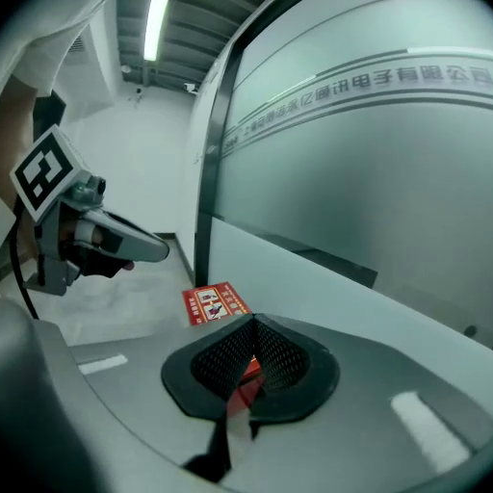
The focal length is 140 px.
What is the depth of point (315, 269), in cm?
37.8
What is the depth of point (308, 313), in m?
0.39
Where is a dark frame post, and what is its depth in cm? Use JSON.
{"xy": [209, 165], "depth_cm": 98.2}
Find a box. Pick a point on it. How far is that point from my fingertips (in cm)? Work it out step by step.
Where the fingertips would meet: pixel (243, 308), depth: about 10.7 cm
Box: pixel (215, 302), depth: about 46.2 cm
Ahead = object depth - fingertip depth = 46.2 - 10.7 = 35.5 cm
Right of the fingertips: about -11.8 cm
Down from the fingertips: about 15.8 cm
Straight-line distance = sqrt(ahead^2 + right^2 + down^2) = sqrt(35.5^2 + (-11.8)^2 + 15.8^2) = 40.6 cm
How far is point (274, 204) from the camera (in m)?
0.52
